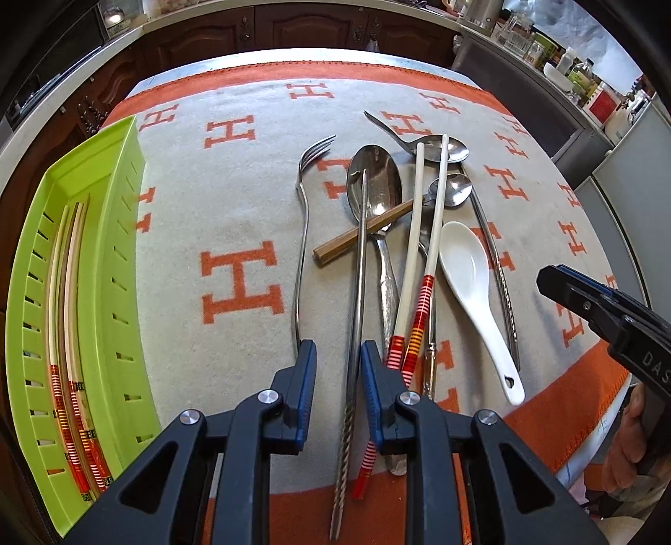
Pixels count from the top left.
From this vantage point, how far off is the metal chopstick at (360, 285)? Tell me briefly.
Maybe 14.0 cm.
Which is nearer in depth, pixel (471, 209) or pixel (442, 250)? Tell me briefly.
Pixel (442, 250) is closer to the camera.
distance from pixel (301, 489) to pixel (471, 209)? Tell me briefly.
Approximately 22.6 cm.
